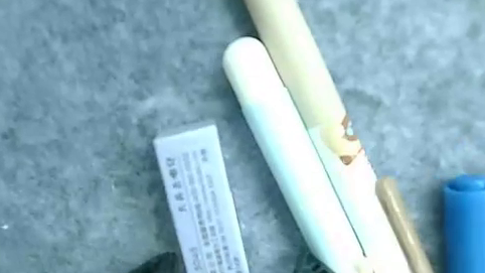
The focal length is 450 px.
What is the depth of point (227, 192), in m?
0.119
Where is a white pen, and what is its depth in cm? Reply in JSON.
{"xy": [289, 169], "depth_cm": 11.5}
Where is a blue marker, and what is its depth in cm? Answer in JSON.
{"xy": [477, 260], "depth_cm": 11.6}
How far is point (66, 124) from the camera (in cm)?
12.4
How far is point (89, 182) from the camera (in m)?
0.127
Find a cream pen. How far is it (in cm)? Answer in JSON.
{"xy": [299, 70], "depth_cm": 11.1}
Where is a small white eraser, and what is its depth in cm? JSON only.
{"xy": [207, 241], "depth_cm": 12.4}
